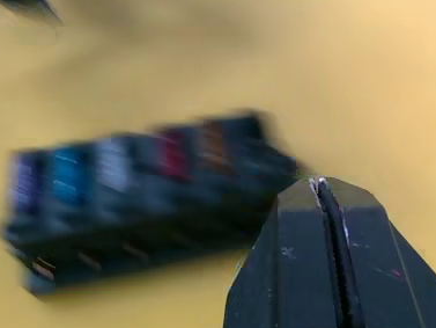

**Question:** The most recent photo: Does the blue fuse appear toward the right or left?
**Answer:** left

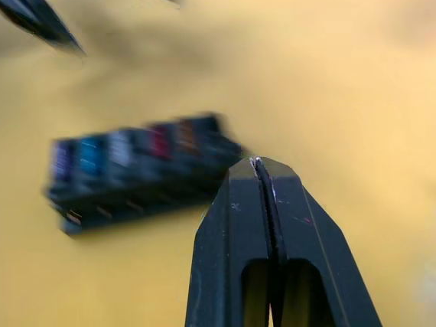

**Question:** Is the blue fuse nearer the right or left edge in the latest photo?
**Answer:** left

